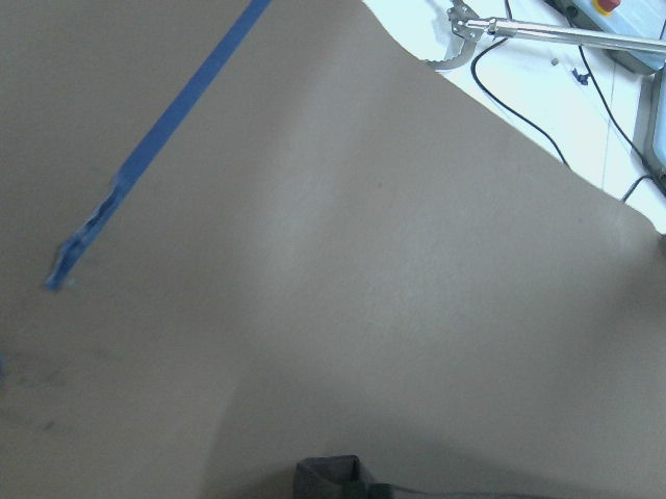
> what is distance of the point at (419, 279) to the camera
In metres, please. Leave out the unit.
0.29
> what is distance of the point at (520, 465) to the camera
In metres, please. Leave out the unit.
0.27
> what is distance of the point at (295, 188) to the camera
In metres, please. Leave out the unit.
0.27
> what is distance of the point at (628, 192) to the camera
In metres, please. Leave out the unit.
0.59
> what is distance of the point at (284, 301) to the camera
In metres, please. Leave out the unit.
0.25
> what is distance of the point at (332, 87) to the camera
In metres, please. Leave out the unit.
0.31
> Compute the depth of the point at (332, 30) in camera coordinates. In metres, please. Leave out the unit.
0.33
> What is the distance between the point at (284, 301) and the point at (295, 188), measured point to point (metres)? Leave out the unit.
0.07
